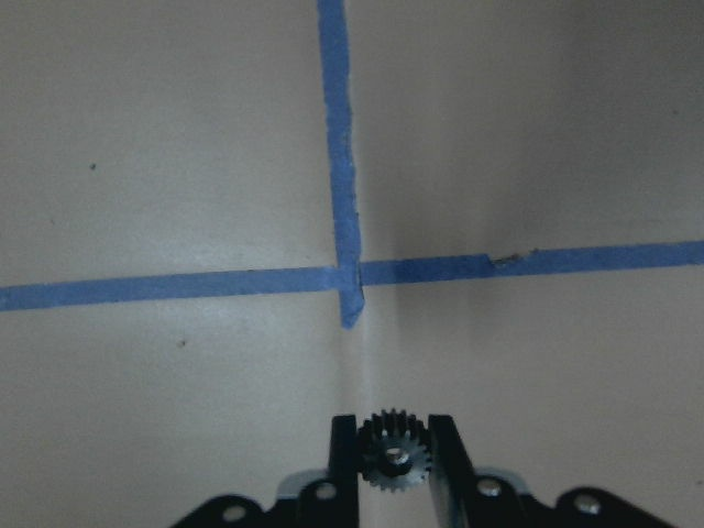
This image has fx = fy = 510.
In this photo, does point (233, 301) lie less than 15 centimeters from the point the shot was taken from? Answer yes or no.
No.
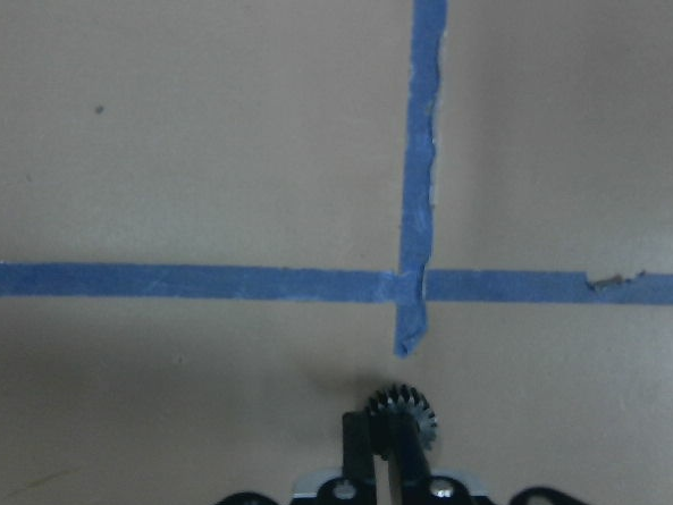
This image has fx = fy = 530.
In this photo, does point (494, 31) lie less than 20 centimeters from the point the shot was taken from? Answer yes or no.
Yes.
